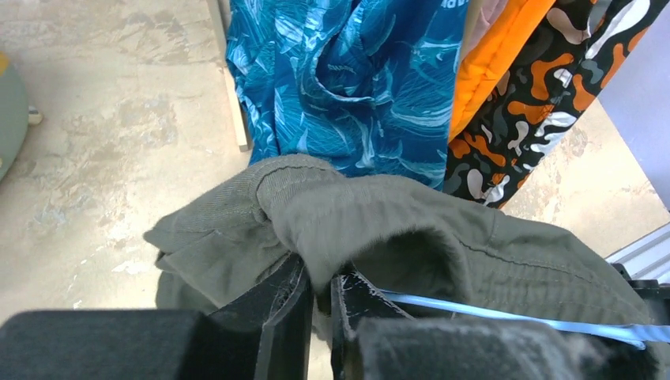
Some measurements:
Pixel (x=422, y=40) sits 20.4 cm from the camera.
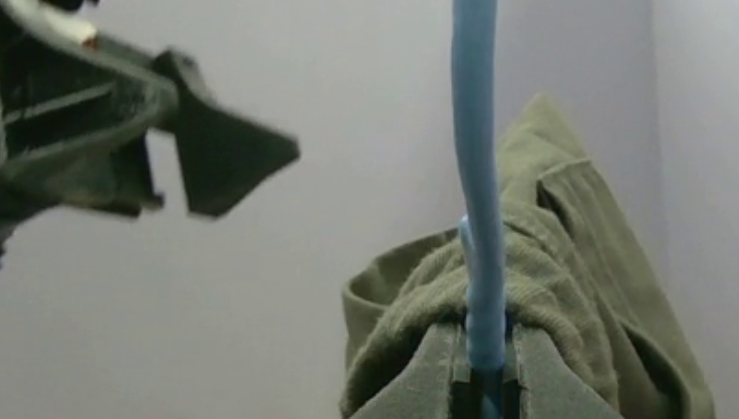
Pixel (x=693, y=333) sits 99.8 cm from the camera.
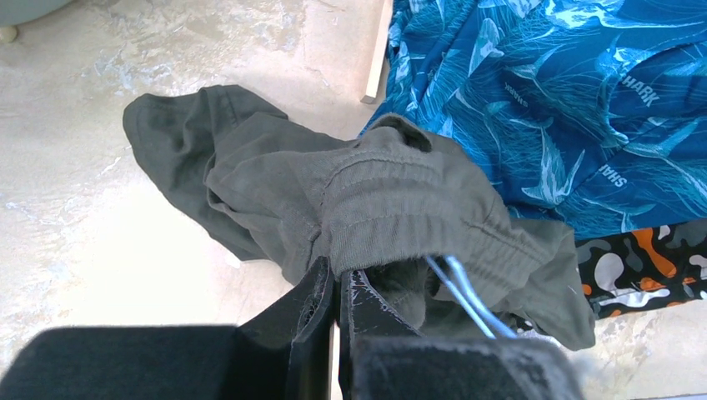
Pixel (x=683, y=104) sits 17.1 cm from the camera.
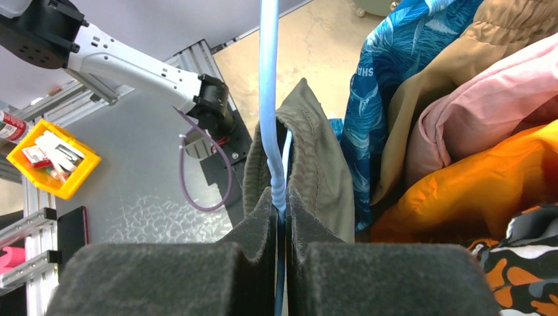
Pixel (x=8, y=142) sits 79.1 cm from the camera.
